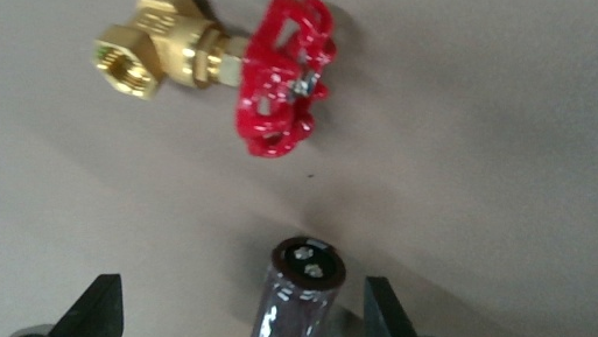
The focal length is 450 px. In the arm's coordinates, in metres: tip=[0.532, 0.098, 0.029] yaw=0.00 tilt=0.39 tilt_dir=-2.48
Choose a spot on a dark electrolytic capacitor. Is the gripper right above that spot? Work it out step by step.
Dark electrolytic capacitor: at (296, 315)
Spot straight below the gripper: (271, 251)
Error right in the picture ~ 0.018 m
Error up in the picture ~ -0.007 m
Picture right, in the arm's axes = (cos(yaw), sin(yaw)) = (cos(0.00), sin(0.00)) = (1.000, 0.000)
Picture up, in the arm's axes = (-sin(yaw), cos(yaw)) = (0.000, 1.000)
Move = error right * picture right + error up * picture up = 0.018 * (1.000, 0.000) + (-0.007) * (0.000, 1.000) = (0.018, -0.007) m
Goal = tip + move = (0.532, 0.098) + (0.018, -0.007) = (0.550, 0.091) m
Length of the move = sqrt(0.018**2 + (-0.007)**2) = 0.019 m
Lined up (within 0.02 m)? 0.019 < 0.02, so yes
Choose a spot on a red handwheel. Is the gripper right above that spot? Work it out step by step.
Red handwheel: at (279, 76)
Spot straight below the gripper: (271, 251)
Error right in the picture ~ 0.019 m
Error up in the picture ~ 0.087 m
Picture right, in the arm's axes = (cos(yaw), sin(yaw)) = (cos(0.00), sin(0.00)) = (1.000, 0.000)
Picture up, in the arm's axes = (-sin(yaw), cos(yaw)) = (0.000, 1.000)
Move = error right * picture right + error up * picture up = 0.019 * (1.000, 0.000) + 0.087 * (0.000, 1.000) = (0.019, 0.087) m
Goal = tip + move = (0.532, 0.098) + (0.019, 0.087) = (0.551, 0.185) m
Length of the move = sqrt(0.019**2 + 0.087**2) = 0.089 m
Lined up (within 0.02 m)? 0.089 >= 0.02, so no
